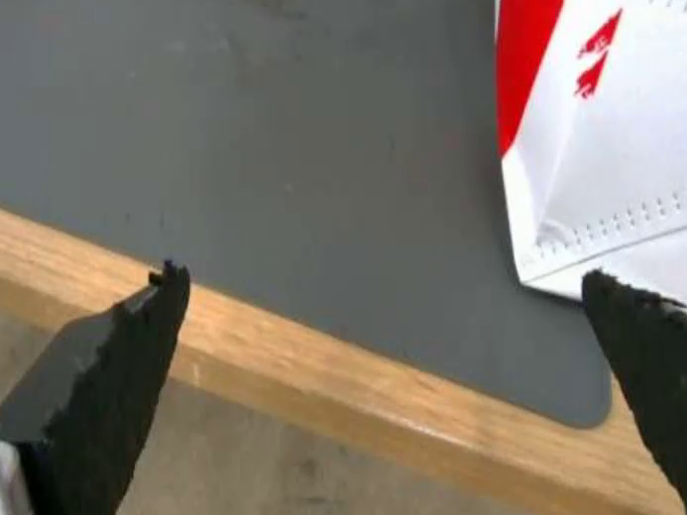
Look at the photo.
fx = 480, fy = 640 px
Input: What depth would a depth sensor at the camera report for the surface at <203, 61>?
Output: 12.5in
Input: Which is nearest the camera out of the surface at <28, 434> and the surface at <260, 514>?
Output: the surface at <28, 434>
Input: Depth order question: does the surface at <218, 491> come after the surface at <544, 330> going away from the camera? True or false?
Output: true
Input: distance camera the surface at <269, 111>
Output: 11.5in
Input: What is the direct line distance between the surface at <544, 330> and the surface at <255, 243>?
Output: 5.4in
Input: In this picture, how far from the camera is the surface at <255, 243>?
Output: 9.2in
